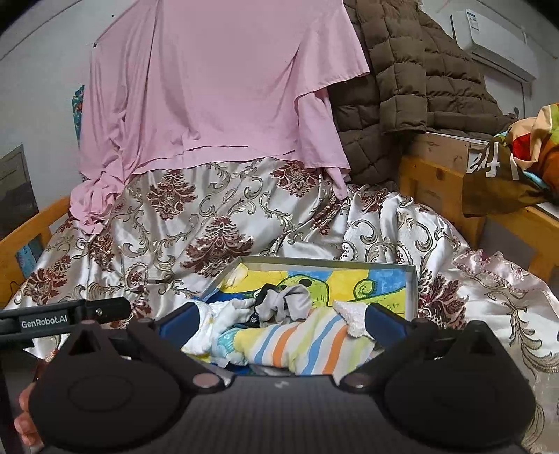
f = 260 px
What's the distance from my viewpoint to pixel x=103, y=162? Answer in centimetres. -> About 91 centimetres.
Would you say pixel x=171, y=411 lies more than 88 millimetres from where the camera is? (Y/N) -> N
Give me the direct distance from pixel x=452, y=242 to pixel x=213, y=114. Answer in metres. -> Estimated: 0.91 metres.
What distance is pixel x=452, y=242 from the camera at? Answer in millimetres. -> Roughly 390 millimetres from the viewpoint.
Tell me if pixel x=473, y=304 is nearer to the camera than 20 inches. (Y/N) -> Y
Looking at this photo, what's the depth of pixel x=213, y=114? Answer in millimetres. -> Roughly 892 millimetres.
